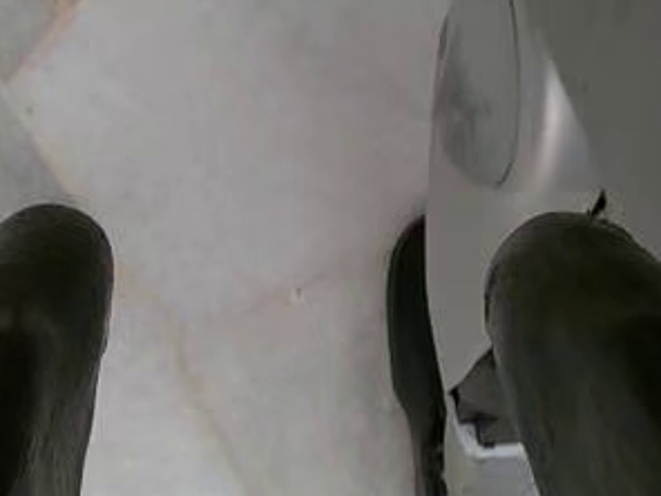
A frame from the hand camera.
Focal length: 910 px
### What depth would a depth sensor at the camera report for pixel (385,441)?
51.9 centimeters.

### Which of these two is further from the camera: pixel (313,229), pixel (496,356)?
Pixel (313,229).

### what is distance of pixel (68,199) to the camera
51.1 centimeters.

